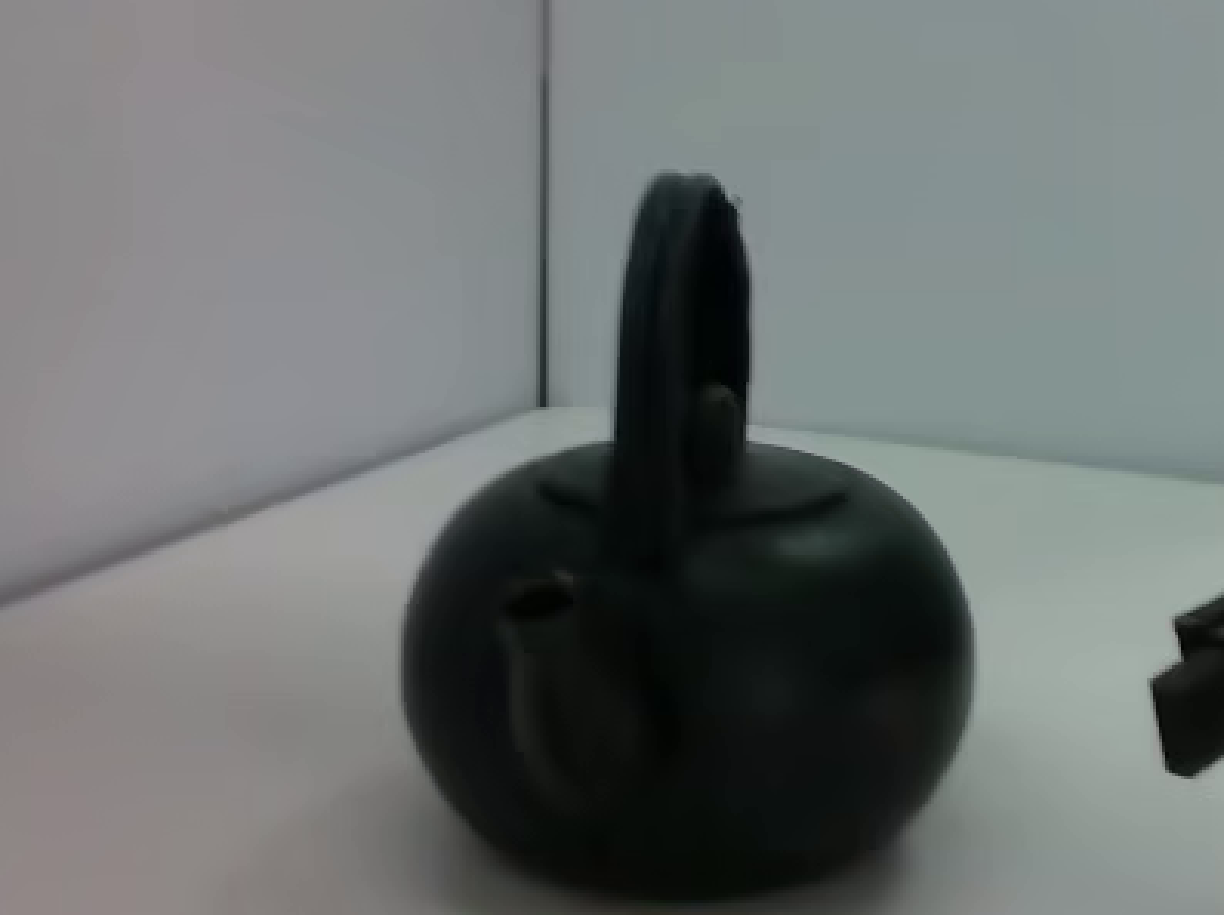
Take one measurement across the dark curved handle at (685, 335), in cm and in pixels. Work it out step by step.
Physical span ≈ 8.5 cm
Edge pixels: (668, 563), (698, 176)
Span in the image = √((698 - 668)² + (563 - 176)²) = 388 px
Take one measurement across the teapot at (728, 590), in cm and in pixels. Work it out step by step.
Physical span ≈ 11.9 cm
Edge pixels: (521, 465), (961, 731)
Span in the image = √((961 - 521)² + (731 - 465)²) = 514 px
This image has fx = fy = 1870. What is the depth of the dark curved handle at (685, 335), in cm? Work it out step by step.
Distance = focal length × physical span / span in the image = 1870 × 8.5 / 388 = 41.0 cm
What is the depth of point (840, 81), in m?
0.837
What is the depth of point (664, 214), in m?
0.405
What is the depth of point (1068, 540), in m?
0.716
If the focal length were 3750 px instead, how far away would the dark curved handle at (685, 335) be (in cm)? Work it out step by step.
Distance = focal length × physical span / span in the image = 3750 × 8.5 / 388 = 82.2 cm
